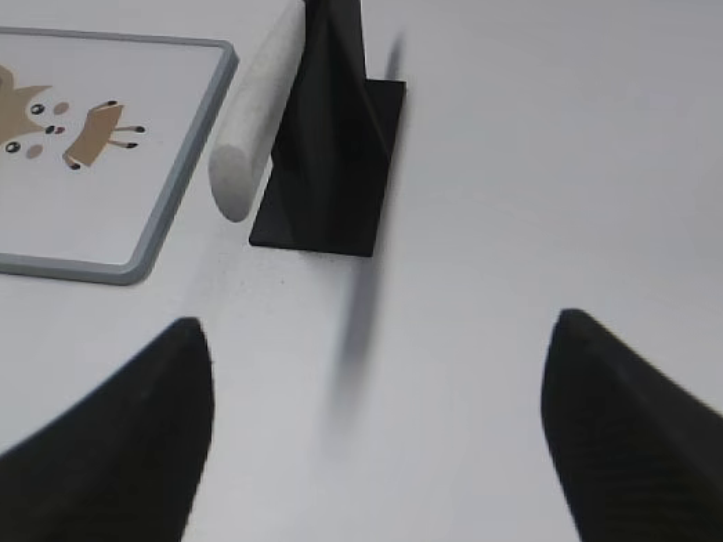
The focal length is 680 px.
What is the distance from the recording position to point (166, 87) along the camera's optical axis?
505mm

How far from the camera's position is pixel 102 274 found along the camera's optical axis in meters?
0.42

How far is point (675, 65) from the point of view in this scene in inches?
19.08

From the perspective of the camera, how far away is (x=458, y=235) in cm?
42.0

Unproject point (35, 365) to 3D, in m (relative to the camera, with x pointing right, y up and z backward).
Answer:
(-0.182, -0.052, -0.394)

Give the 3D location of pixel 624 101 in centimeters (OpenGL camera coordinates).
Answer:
(18.6, 12.0, -46.9)

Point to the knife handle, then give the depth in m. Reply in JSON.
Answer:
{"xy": [253, 127], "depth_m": 0.280}

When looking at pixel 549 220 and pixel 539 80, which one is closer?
pixel 549 220

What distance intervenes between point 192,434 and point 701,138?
43.6 centimetres

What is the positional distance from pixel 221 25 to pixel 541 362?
14.55 inches

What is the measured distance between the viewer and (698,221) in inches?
16.16

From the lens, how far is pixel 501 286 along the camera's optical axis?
0.40m

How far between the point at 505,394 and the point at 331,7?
228mm

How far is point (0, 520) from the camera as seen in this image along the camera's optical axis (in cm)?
6.7

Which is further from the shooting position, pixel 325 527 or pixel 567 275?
pixel 567 275

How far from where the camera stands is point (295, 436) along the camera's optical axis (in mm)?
361

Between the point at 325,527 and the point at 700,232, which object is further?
the point at 700,232

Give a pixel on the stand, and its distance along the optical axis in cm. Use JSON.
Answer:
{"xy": [336, 127], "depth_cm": 41.2}

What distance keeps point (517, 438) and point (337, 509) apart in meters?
0.10
